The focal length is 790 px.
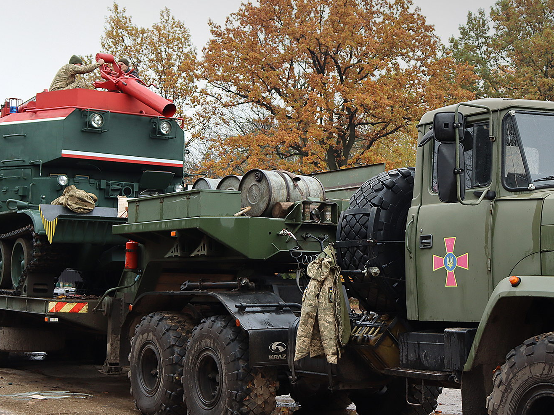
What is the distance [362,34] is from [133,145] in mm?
11034

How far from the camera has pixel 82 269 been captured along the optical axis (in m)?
11.1

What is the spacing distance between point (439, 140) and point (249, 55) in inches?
630

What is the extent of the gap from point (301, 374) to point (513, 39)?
25246 mm

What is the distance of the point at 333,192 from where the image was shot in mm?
9109

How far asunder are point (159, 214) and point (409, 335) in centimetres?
336

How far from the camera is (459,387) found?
542 centimetres

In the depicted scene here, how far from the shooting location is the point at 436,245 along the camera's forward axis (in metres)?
5.68

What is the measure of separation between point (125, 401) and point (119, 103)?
4611 millimetres

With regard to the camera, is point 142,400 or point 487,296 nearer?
point 487,296

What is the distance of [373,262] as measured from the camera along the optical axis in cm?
607

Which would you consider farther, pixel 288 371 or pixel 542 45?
pixel 542 45

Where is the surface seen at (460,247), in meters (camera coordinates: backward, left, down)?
(-5.50, -1.28, 0.28)

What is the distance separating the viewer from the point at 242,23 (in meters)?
22.0

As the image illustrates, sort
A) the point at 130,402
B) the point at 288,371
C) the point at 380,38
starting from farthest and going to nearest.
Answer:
the point at 380,38
the point at 130,402
the point at 288,371

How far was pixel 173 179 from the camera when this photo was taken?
40.0 feet

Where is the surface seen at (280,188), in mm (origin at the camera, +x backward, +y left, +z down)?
(-7898, -34, -192)

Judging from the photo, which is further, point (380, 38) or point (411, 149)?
point (411, 149)

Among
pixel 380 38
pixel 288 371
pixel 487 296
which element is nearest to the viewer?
pixel 487 296

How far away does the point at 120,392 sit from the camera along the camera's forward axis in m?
10.1

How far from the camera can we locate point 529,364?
464cm

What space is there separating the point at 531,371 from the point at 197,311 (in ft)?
13.7

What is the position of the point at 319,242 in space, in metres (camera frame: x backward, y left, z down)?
(-7.75, -0.42, 0.35)
